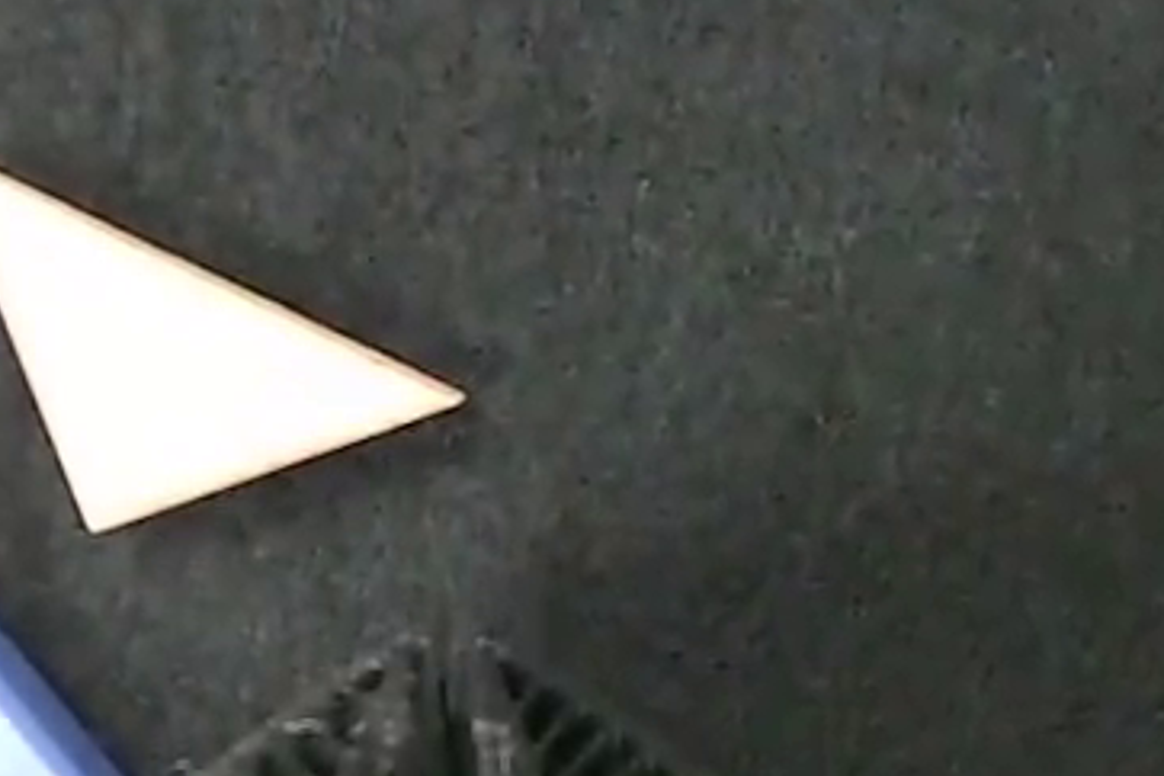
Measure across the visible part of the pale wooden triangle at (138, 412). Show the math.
Physical size ~ 2.6 cm
Endpoints: (84, 528), (206, 270)
Apparent size = sqrt((206 - 84)**2 + (528 - 270)**2) = 285 px
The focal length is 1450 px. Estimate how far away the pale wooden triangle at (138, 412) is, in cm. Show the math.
Distance = focal length * physical size / apparent size = 1450 * 2.6 / 285 = 13.2 cm
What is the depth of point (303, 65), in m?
0.13
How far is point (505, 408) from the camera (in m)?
0.14
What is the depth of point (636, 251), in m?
0.14
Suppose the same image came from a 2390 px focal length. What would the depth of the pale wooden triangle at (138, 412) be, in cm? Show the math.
Distance = focal length * physical size / apparent size = 2390 * 2.6 / 285 = 21.8 cm
